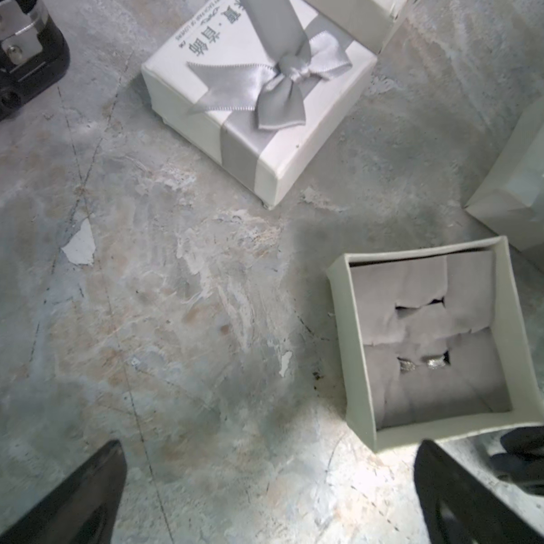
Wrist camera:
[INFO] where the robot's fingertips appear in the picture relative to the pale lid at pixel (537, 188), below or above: below
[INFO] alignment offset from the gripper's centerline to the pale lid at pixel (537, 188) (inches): right: 5.0; up: 2.3
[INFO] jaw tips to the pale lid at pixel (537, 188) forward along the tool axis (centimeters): 8.4
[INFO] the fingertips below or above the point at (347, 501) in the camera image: above
